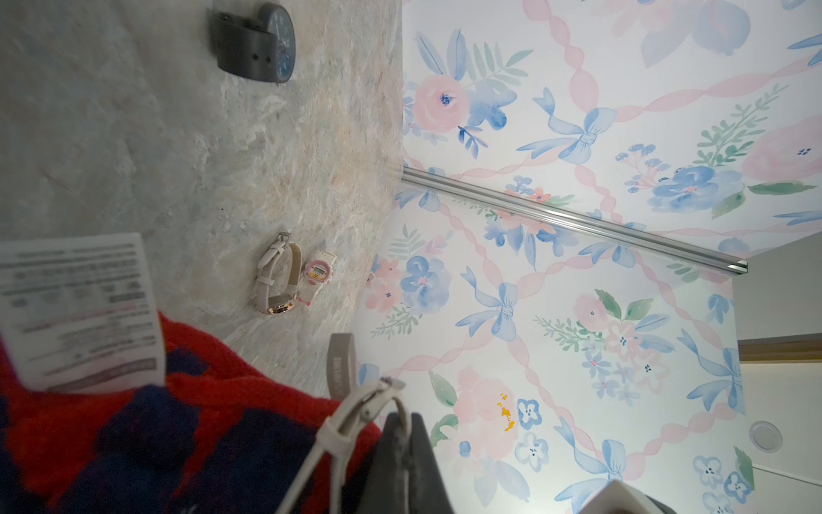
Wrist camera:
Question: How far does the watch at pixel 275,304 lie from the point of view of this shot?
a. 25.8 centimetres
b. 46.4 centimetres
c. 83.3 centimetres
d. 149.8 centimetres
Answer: a.

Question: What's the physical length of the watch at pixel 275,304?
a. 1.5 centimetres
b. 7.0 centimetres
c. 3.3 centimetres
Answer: b.

